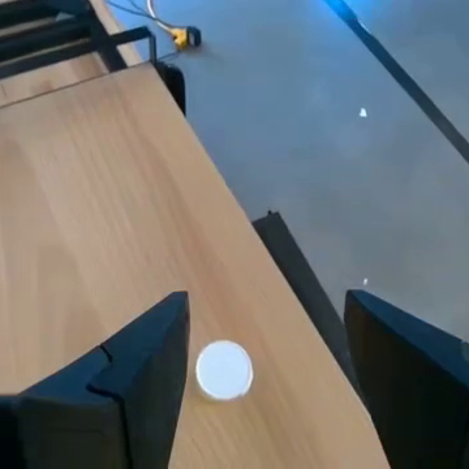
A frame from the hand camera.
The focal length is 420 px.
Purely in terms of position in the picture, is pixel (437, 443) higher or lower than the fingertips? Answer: lower
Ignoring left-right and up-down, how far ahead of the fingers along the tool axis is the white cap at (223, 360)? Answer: approx. 6.6 centimeters
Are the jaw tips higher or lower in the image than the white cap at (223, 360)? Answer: higher
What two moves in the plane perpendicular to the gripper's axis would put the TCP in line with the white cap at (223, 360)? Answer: left by 1.5 centimeters, down by 6.7 centimeters
